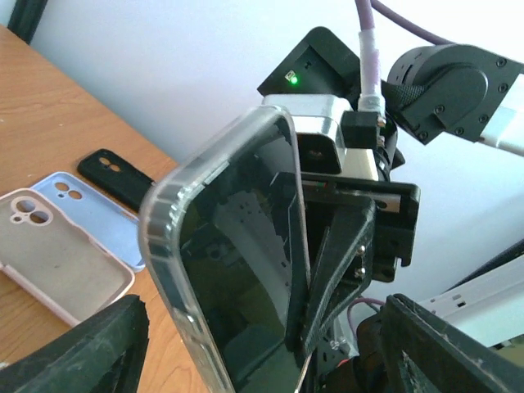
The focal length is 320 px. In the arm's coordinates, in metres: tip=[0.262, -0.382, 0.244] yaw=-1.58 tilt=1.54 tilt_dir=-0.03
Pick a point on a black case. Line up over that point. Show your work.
Black case: pixel (104, 168)
Going straight down, the gripper lands at: (241, 334)
Error right in the picture ~ -0.122 m
Error up in the picture ~ 0.356 m
Picture right, in the arm's axes = (cos(yaw), sin(yaw)) = (cos(-1.58), sin(-1.58)) = (-0.009, -1.000)
Picture up, in the arm's axes = (-sin(yaw), cos(yaw)) = (1.000, -0.009)
Move = error right * picture right + error up * picture up = -0.122 * (-0.009, -1.000) + 0.356 * (1.000, -0.009) = (0.357, 0.119) m
Target = tip + move = (0.262, -0.382) + (0.357, 0.119) = (0.619, -0.263) m
Distance to move = sqrt(0.357**2 + 0.119**2) = 0.376 m
Lined up before moving (within 0.02 m)? 0.376 >= 0.02, so no
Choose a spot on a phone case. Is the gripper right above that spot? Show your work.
Phone case: pixel (50, 255)
Going straight down, the gripper lands at: (241, 334)
Error right in the picture ~ -0.093 m
Error up in the picture ~ 0.180 m
Picture right, in the arm's axes = (cos(yaw), sin(yaw)) = (cos(-1.58), sin(-1.58)) = (-0.009, -1.000)
Picture up, in the arm's axes = (-sin(yaw), cos(yaw)) = (1.000, -0.009)
Move = error right * picture right + error up * picture up = -0.093 * (-0.009, -1.000) + 0.180 * (1.000, -0.009) = (0.181, 0.091) m
Target = tip + move = (0.262, -0.382) + (0.181, 0.091) = (0.443, -0.291) m
Distance to move = sqrt(0.181**2 + 0.091**2) = 0.203 m
Lined up (within 0.02 m)? 0.203 >= 0.02, so no
